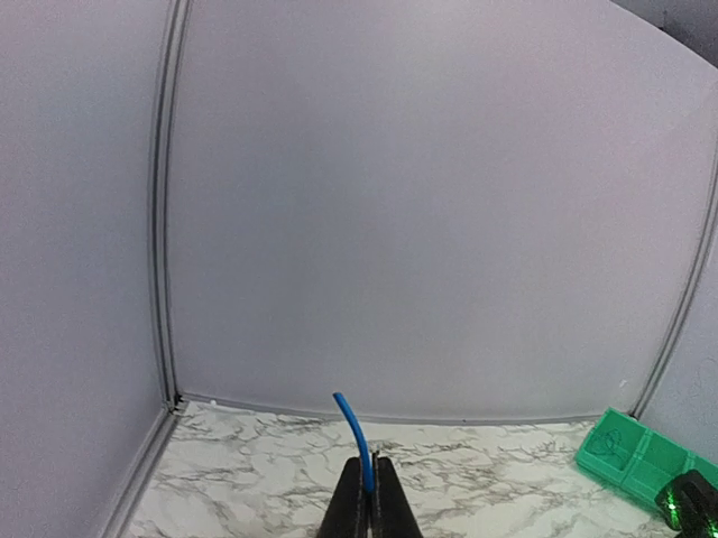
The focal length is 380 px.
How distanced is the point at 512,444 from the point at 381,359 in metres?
0.340

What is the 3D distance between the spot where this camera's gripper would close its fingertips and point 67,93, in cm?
48.4

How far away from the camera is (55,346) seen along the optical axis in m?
0.352

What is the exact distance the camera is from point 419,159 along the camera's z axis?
1.991ft

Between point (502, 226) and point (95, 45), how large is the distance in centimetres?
69.7

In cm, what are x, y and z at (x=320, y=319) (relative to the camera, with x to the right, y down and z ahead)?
(-8.4, 8.0, 69.2)

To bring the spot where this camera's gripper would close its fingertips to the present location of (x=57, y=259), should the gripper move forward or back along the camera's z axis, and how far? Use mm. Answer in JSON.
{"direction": "forward", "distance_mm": 257}

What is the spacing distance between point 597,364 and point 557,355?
0.455ft

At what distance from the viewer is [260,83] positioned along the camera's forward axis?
0.548 m

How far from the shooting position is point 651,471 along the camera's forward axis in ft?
1.975

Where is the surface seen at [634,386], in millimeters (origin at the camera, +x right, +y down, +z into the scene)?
(725, 296, 818)

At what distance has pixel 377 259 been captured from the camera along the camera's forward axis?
2.166 feet

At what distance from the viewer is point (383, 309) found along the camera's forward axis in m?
0.692

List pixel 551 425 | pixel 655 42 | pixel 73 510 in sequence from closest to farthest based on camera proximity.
1. pixel 73 510
2. pixel 655 42
3. pixel 551 425

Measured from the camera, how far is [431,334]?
71.5cm

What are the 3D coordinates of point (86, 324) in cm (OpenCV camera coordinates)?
(-38.6, 6.6, 42.3)

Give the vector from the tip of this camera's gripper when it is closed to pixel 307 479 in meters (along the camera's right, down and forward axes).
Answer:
(-0.099, 0.287, 0.477)

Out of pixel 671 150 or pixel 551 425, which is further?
pixel 551 425

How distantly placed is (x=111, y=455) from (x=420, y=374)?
0.596 meters

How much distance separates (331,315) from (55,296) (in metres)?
0.463

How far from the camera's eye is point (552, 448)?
69.3 centimetres

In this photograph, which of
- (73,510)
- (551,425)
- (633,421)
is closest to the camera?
(73,510)

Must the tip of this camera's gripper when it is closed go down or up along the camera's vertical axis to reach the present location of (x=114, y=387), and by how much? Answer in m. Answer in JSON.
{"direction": "down", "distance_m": 0.127}

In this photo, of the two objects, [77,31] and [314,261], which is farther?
[314,261]

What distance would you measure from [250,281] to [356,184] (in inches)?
10.01

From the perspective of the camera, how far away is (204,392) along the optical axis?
0.734 meters
